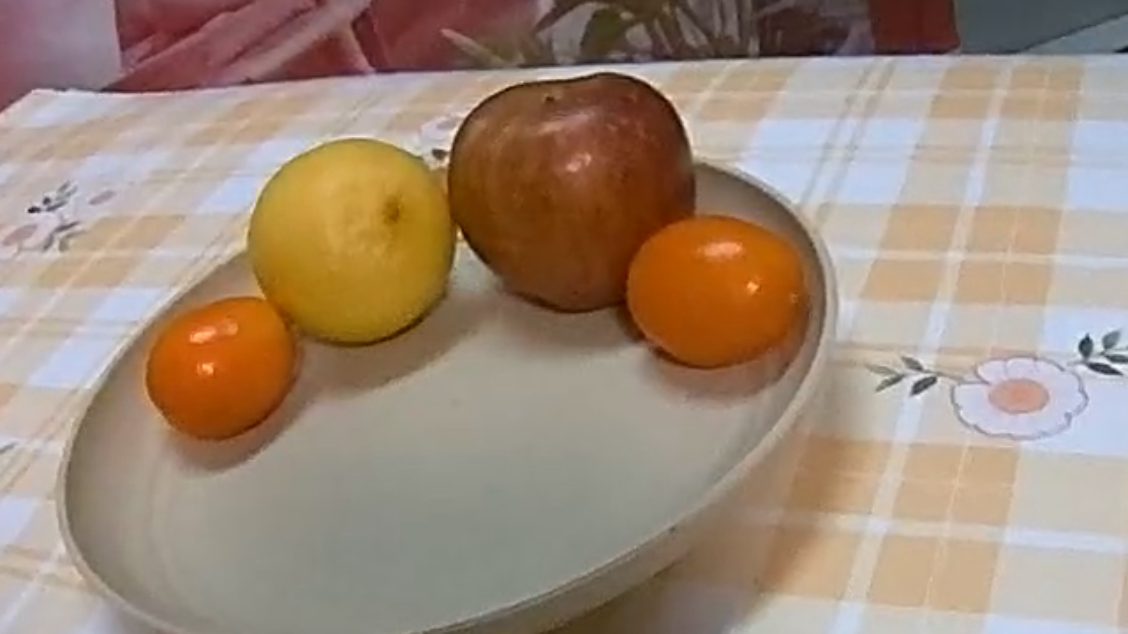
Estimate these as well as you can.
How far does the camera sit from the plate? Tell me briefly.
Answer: Looks like 31.4 cm.
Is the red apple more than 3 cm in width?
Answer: yes
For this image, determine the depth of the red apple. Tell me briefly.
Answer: About 32.0 cm from the camera.
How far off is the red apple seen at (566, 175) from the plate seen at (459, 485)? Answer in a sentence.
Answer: I'd say 8.1 cm.
